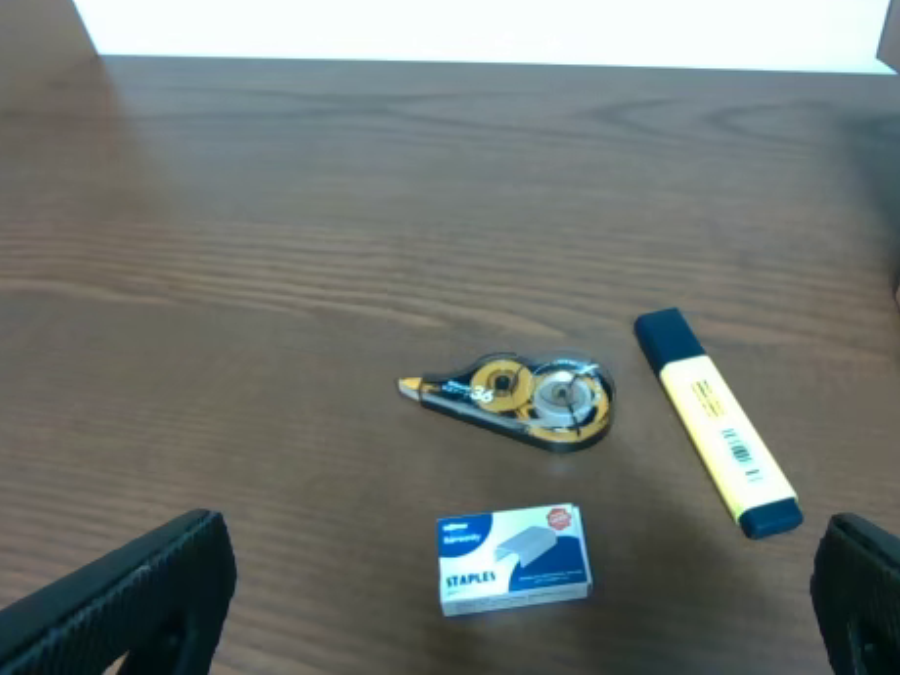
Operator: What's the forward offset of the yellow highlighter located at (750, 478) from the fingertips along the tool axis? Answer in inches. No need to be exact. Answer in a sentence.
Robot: Moving straight along its axis, the tool tip reaches the level of the yellow highlighter located at (750, 478) after 5 in.
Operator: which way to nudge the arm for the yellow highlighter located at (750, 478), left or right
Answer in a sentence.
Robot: In the photo, the yellow highlighter located at (750, 478) is found to the right of the gripper.
